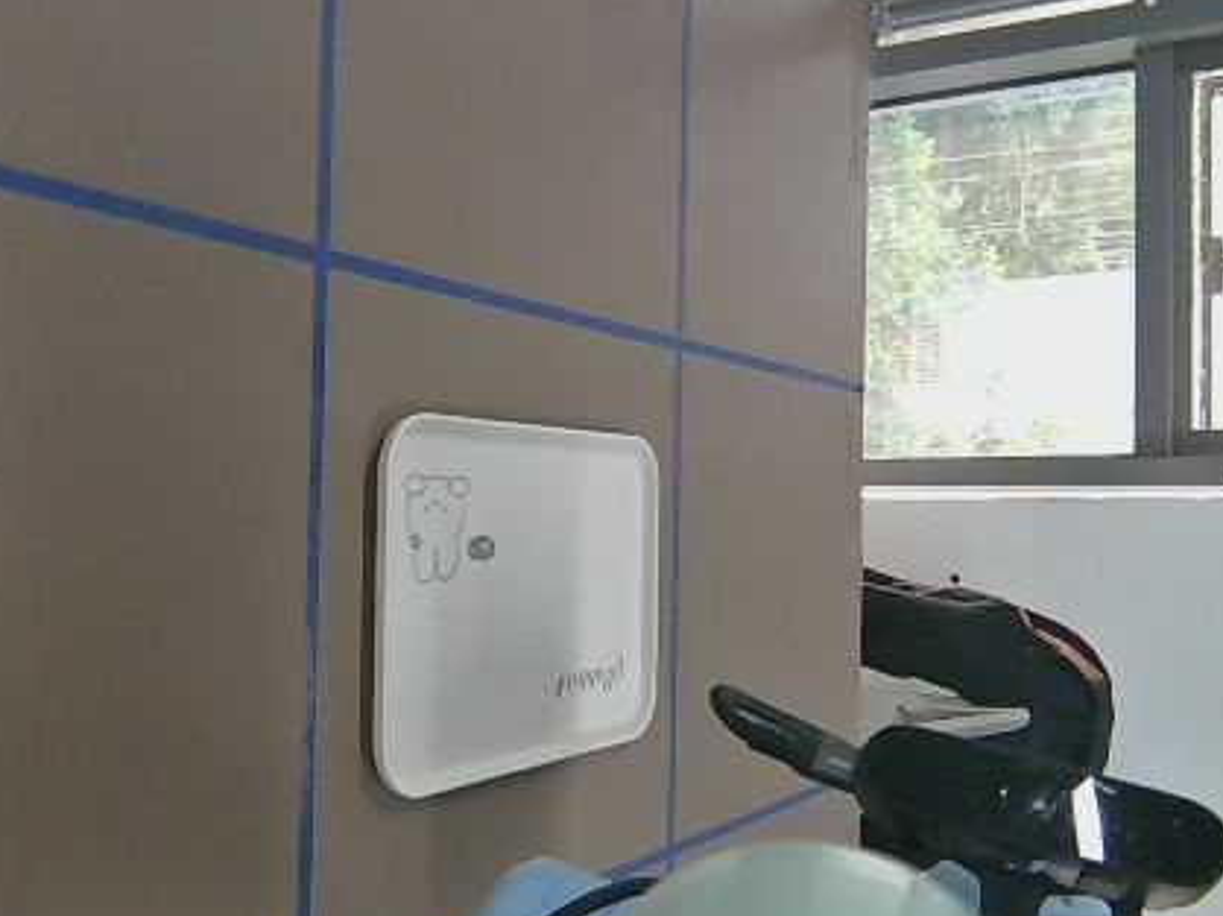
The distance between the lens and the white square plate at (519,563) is 0.894 meters.
